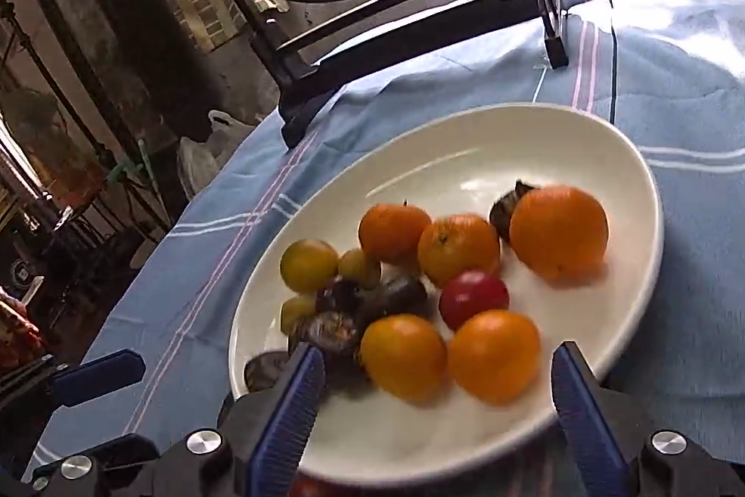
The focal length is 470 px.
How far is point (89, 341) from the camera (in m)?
2.270
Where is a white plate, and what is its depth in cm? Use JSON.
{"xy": [455, 163], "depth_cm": 32.1}
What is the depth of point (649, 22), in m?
0.393
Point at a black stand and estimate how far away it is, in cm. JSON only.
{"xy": [308, 85], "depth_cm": 57.7}
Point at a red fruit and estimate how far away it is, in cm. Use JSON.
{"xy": [472, 293], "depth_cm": 20.5}
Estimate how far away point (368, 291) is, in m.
0.243
